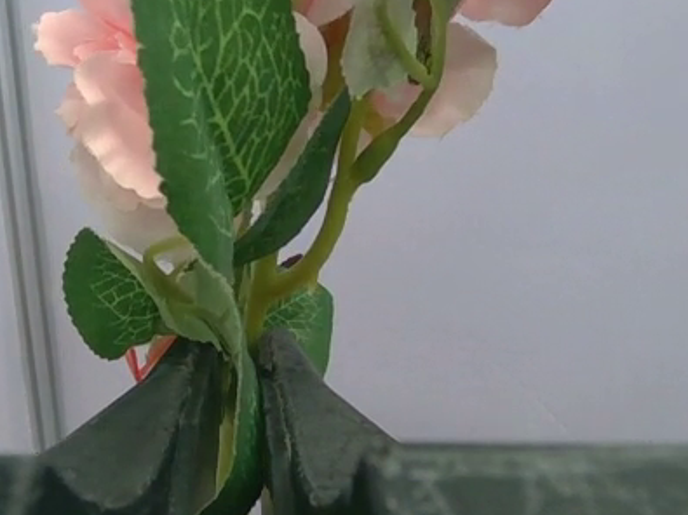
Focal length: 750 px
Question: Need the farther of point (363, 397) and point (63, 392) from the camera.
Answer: point (63, 392)

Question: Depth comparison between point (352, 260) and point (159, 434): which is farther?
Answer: point (352, 260)

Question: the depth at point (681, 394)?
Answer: 621 mm

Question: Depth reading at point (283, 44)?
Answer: 99 mm

